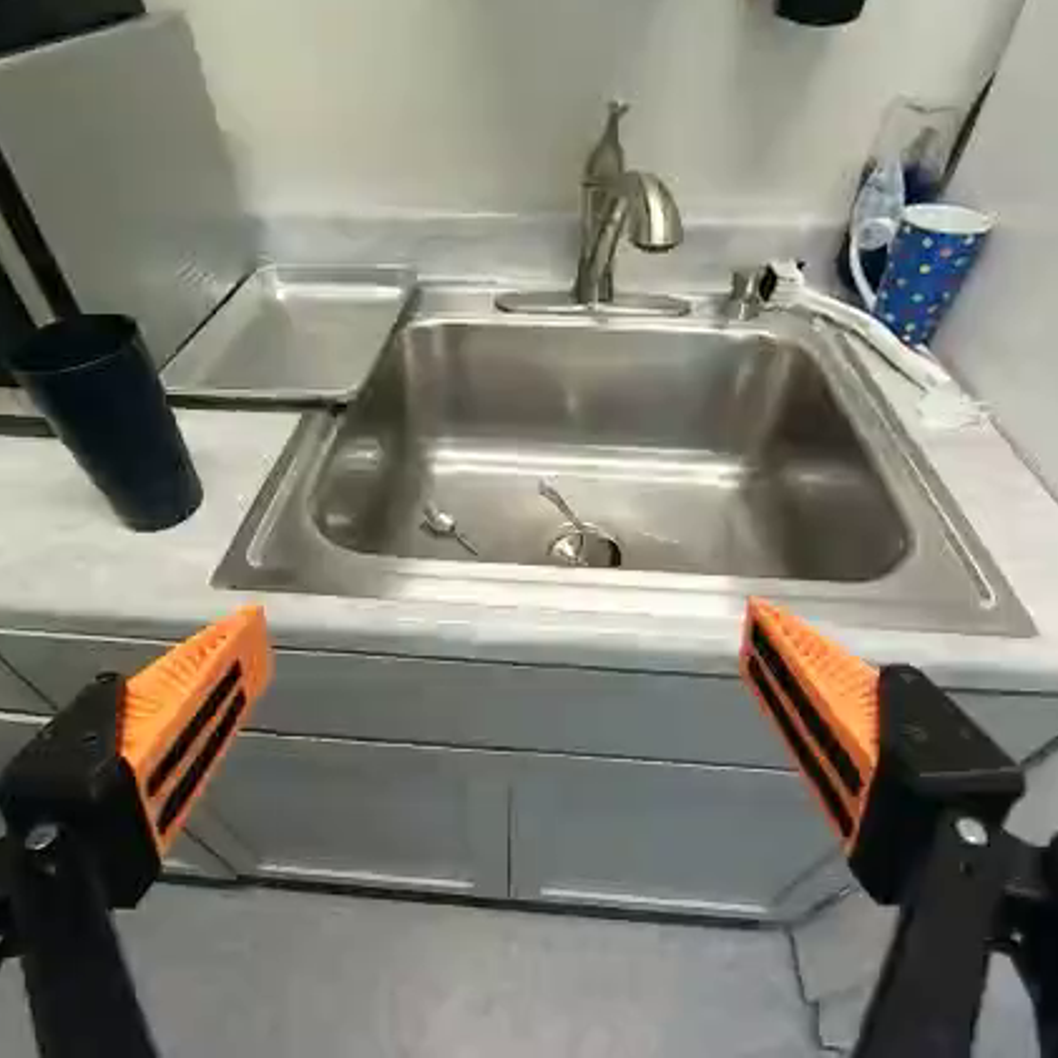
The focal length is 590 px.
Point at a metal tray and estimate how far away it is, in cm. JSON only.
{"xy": [295, 327], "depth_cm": 72.0}
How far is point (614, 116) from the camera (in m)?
0.602
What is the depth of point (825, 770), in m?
0.132
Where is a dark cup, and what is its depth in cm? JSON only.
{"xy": [116, 425], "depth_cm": 41.5}
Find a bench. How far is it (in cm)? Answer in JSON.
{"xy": [1, 541], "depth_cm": 48.5}
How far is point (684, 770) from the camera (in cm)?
53.2
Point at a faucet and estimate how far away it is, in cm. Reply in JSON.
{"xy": [606, 232], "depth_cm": 64.8}
